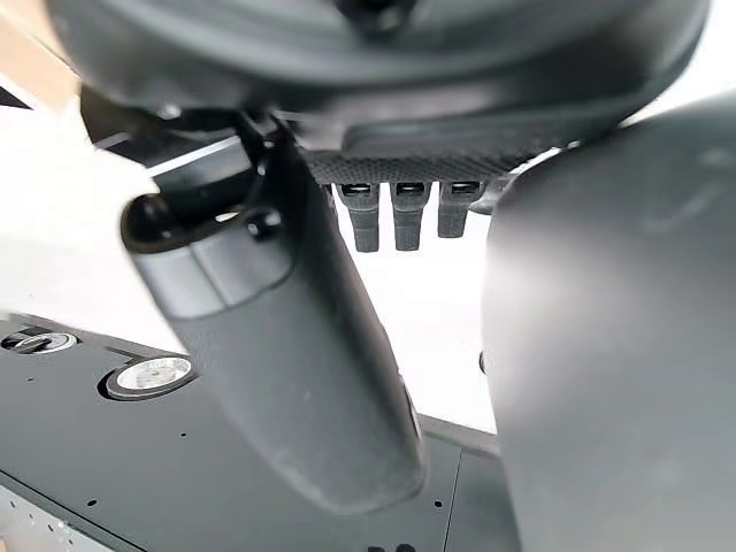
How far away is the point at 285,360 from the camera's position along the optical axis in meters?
0.061

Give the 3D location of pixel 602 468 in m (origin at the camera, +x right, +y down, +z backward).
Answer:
(0.056, 0.043, -0.080)

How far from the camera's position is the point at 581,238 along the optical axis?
9.0cm

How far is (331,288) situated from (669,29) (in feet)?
0.209

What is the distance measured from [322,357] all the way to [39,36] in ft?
1.210

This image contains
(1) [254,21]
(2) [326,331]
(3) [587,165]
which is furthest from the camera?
(3) [587,165]

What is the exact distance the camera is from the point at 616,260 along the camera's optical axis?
0.084 meters

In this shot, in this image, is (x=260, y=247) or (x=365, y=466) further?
(x=365, y=466)

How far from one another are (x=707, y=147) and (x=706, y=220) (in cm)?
1.8

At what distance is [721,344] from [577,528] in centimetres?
5.3

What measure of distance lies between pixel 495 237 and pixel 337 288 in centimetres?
6.9

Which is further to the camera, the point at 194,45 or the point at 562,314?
the point at 562,314

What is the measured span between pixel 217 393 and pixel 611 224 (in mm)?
99

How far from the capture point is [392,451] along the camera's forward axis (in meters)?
0.082

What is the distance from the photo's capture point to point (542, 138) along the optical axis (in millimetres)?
64

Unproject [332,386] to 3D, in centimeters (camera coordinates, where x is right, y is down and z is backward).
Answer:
(-0.6, 2.0, -6.8)

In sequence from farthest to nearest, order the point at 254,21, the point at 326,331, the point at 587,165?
the point at 587,165 > the point at 326,331 > the point at 254,21

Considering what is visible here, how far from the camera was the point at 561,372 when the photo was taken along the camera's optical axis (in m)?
0.086

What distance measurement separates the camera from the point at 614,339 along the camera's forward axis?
0.269ft

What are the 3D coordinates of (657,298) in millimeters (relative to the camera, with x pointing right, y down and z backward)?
(67, 3, -78)

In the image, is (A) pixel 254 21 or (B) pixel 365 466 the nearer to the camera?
(A) pixel 254 21

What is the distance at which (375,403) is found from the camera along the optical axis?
7.6 cm

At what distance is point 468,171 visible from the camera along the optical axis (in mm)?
98
